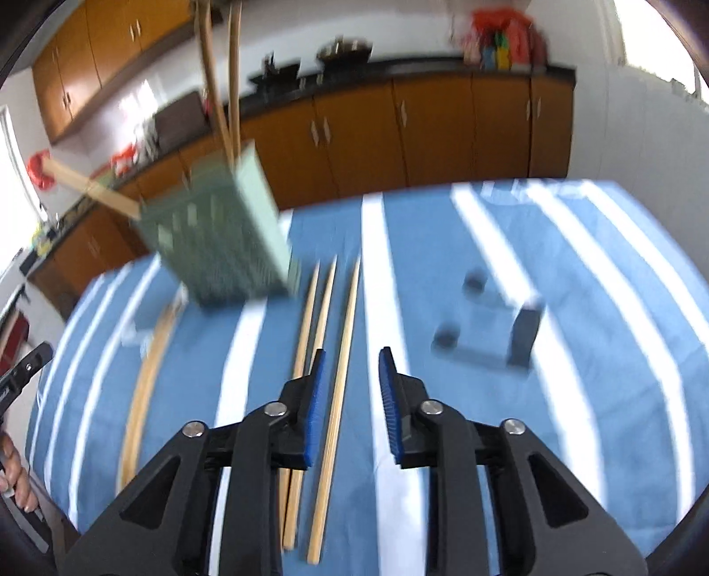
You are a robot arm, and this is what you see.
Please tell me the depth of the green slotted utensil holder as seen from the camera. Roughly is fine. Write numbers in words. twenty-three centimetres
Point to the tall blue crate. tall blue crate not visible
